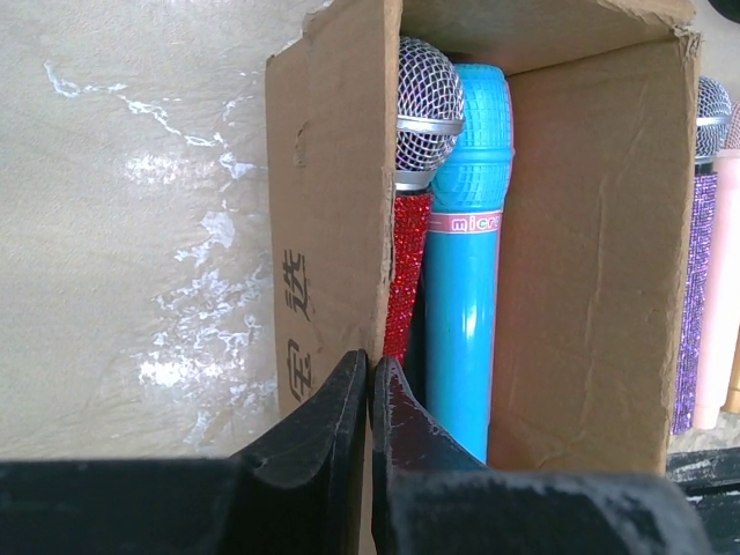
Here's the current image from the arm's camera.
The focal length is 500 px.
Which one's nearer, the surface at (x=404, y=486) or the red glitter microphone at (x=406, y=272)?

the surface at (x=404, y=486)

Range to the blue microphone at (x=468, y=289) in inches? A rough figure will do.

9in

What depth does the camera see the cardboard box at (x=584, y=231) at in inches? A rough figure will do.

9in

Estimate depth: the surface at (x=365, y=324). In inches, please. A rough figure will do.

6in

